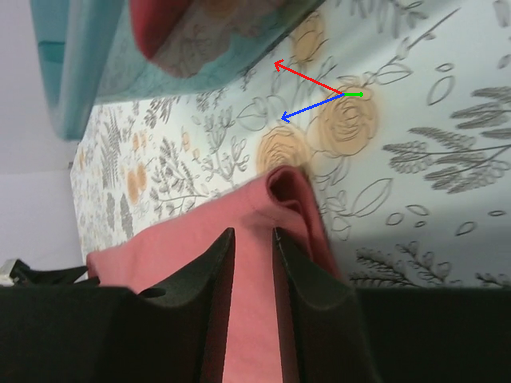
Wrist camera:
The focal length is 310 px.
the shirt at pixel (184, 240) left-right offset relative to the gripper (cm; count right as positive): -5.1
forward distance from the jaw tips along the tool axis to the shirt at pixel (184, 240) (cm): 4.2
